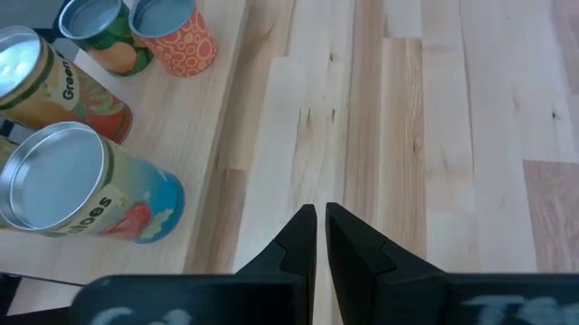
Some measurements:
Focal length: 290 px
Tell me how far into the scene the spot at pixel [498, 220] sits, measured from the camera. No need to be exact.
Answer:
10 in, roughly.
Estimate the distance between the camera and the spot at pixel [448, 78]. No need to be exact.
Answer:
Looks like 13 in.
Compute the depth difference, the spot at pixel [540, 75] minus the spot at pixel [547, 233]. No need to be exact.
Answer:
2 in more distance.
